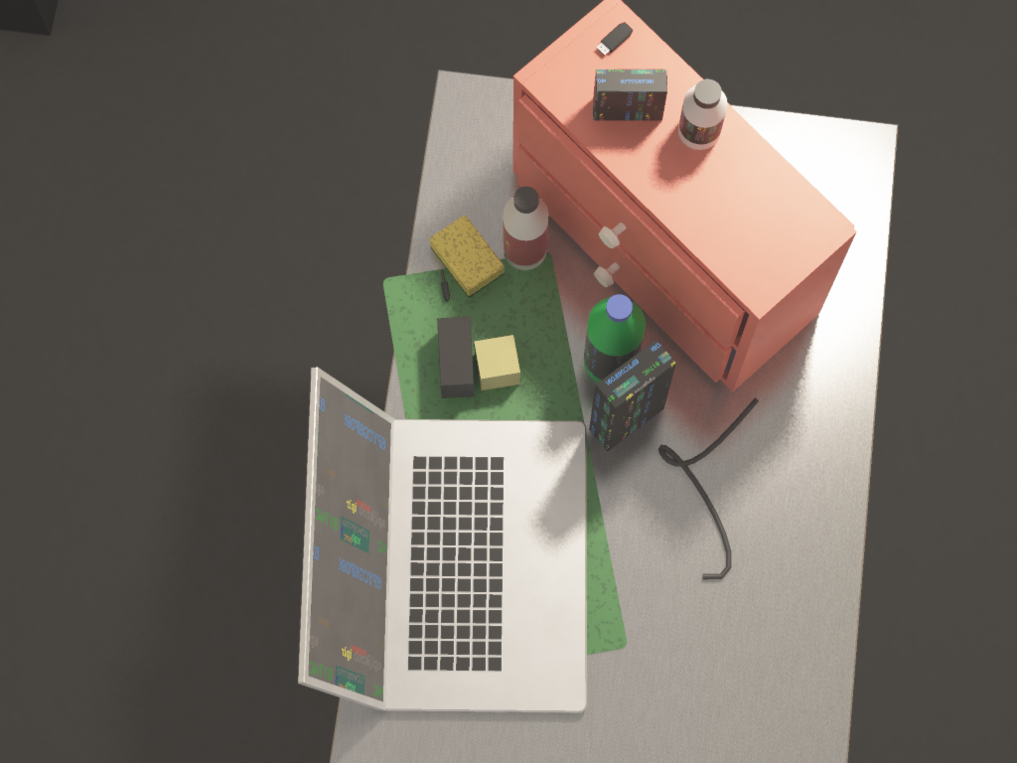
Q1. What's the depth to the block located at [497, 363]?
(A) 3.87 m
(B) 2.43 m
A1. (B)

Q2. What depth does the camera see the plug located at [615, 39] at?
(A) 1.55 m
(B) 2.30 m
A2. (B)

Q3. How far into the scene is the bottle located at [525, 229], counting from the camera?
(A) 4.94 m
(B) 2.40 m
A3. (B)

